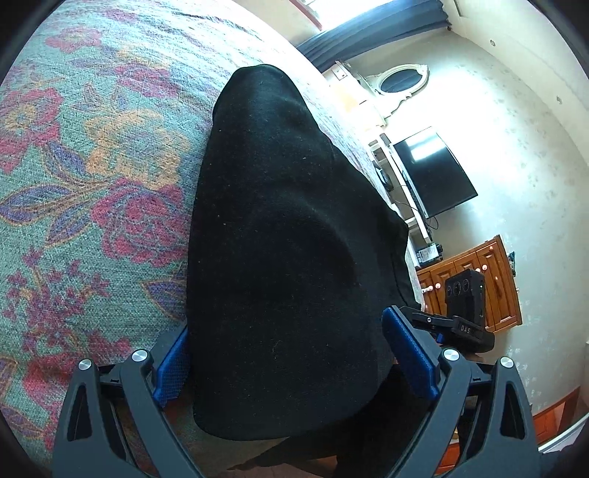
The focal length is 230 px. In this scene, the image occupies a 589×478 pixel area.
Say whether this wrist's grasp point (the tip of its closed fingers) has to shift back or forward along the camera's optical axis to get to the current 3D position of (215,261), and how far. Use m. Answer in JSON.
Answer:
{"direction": "back", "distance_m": 0.041}

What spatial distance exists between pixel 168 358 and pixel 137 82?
0.599 ft

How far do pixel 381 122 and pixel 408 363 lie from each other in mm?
2586

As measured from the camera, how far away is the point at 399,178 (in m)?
1.727

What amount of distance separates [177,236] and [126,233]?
28 mm

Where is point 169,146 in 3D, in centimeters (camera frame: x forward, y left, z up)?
(11.6, 7.9, 6.3)

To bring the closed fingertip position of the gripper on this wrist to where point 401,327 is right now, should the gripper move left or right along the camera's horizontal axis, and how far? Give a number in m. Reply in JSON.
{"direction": "right", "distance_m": 0.048}

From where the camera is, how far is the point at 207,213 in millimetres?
97

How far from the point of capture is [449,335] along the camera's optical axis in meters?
0.190

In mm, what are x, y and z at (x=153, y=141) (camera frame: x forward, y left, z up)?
(107, 86, 63)

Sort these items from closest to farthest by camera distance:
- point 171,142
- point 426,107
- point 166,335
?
1. point 166,335
2. point 171,142
3. point 426,107

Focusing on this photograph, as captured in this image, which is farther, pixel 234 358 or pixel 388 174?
pixel 388 174

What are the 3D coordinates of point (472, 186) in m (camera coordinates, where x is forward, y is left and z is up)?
(1.333, -1.406, 0.476)

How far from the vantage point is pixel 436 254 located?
1.464 m

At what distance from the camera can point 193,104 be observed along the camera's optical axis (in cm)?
14.8

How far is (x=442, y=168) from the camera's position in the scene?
5.096ft

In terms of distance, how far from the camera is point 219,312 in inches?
3.28

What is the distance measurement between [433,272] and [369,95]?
2098mm

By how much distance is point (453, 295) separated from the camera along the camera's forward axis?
0.269 meters

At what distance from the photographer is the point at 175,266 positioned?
98 mm

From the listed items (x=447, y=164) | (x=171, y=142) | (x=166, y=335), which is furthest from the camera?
(x=447, y=164)

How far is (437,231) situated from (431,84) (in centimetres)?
185.3

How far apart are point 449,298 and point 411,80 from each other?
9.781ft

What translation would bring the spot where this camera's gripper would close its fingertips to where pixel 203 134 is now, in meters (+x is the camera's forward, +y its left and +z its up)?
(0.015, 0.069, 0.119)

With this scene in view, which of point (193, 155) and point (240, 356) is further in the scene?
point (193, 155)

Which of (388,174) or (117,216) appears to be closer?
(117,216)

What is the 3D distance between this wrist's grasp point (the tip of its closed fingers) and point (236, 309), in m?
0.051
